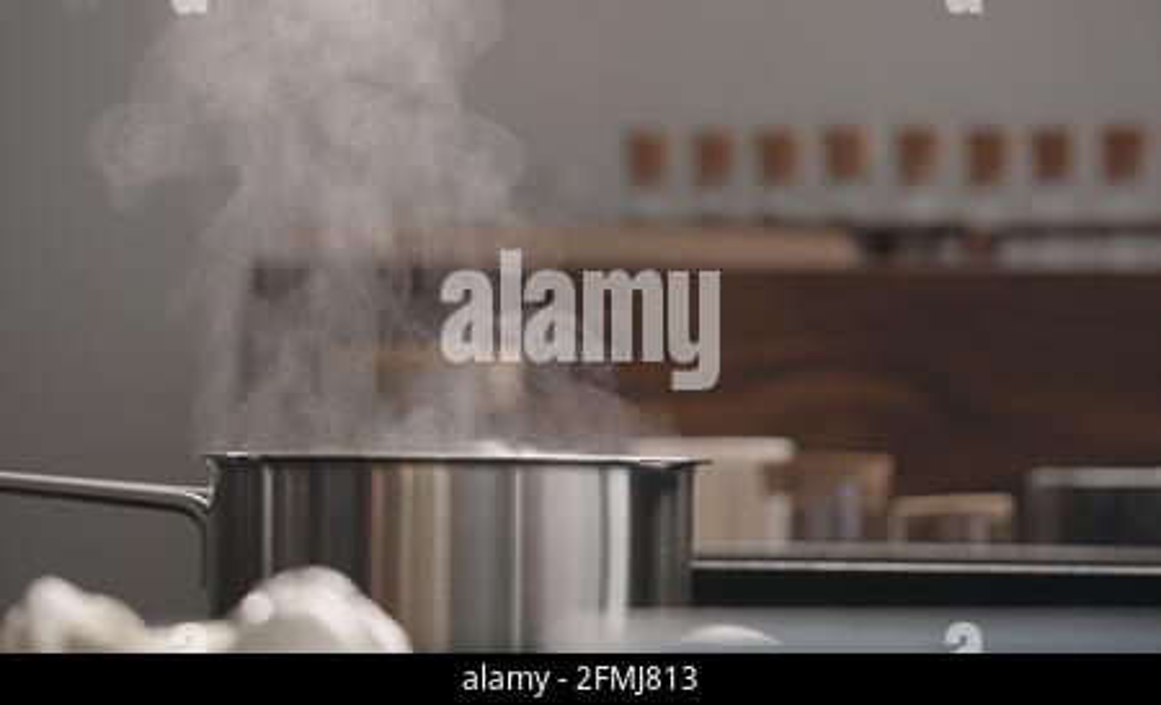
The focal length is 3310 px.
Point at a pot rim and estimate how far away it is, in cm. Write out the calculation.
Location: (460, 460)
Edge pixels: (202, 455), (708, 460)
Size in pixels = sqrt((708 - 202)**2 + (460 - 455)**2) = 506 px
Actual size ~ 18.0 cm
Distance from the camera = focal length * actual size / size in pixels = 3310 * 18.0 / 506 = 117.7 cm
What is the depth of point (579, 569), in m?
1.169
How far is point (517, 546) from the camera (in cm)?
116.5
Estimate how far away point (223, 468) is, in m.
1.190
